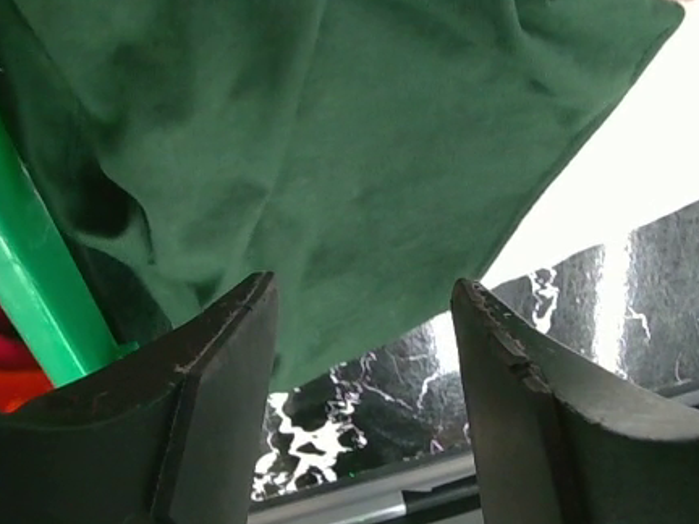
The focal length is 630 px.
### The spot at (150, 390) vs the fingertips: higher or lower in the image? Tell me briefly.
The spot at (150, 390) is lower in the image.

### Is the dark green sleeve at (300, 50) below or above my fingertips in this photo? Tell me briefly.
In the photo, the dark green sleeve at (300, 50) is above the fingertips.

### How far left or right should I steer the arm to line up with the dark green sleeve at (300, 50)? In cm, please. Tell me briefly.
Taken left-right from the claw, the dark green sleeve at (300, 50) is located 2.1 cm left.

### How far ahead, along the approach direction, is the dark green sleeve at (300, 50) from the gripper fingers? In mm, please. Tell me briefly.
The axial distance from the jaws to the dark green sleeve at (300, 50) is 84 mm.

